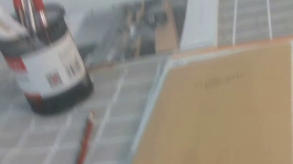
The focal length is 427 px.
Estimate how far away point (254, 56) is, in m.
0.448
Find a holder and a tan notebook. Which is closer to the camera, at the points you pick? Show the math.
Holder: at (50, 68), depth ≈ 49.3 cm
Tan notebook: at (216, 128), depth ≈ 36.9 cm
Compare the depths: 36.9 < 49.3
Answer: tan notebook
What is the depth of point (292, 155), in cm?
32.2
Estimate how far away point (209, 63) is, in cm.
46.7
